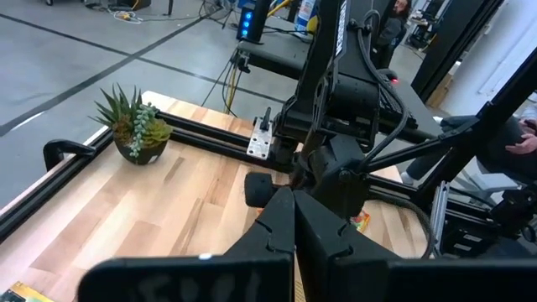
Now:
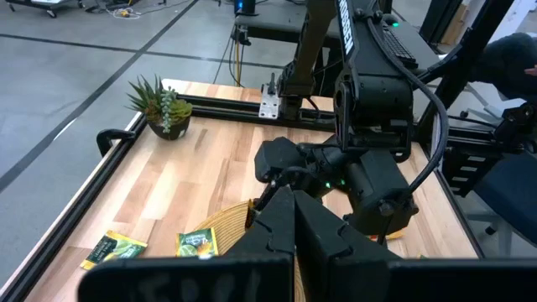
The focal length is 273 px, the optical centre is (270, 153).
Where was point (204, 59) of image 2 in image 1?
[197, 77]
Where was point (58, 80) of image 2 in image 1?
[35, 67]
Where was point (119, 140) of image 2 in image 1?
[73, 155]
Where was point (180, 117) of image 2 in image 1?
[155, 141]
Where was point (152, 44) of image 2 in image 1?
[147, 52]
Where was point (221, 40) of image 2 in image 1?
[218, 62]
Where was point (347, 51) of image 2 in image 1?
moved
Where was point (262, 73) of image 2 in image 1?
[257, 103]
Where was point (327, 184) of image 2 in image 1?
hidden
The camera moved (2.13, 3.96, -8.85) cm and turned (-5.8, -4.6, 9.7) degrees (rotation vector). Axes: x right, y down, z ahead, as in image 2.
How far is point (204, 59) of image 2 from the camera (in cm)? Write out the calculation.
Same point in image 1: (197, 77)
Lens distortion: small
Without the rotation = (197, 77) rotated by (5.8, 4.6, -9.7) degrees = (204, 60)
Shift in y = 60 − 59 = 1 px, too small to triangulate
Depth ≈ 289.5 cm
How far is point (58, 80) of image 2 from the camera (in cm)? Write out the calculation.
Same point in image 1: (35, 67)
Lens distortion: small
Without the rotation = (35, 67) rotated by (5.8, 4.6, -9.7) degrees = (52, 81)
Shift in x = 52 − 58 = -6 px, too small to triangulate
Depth ≈ 239.3 cm
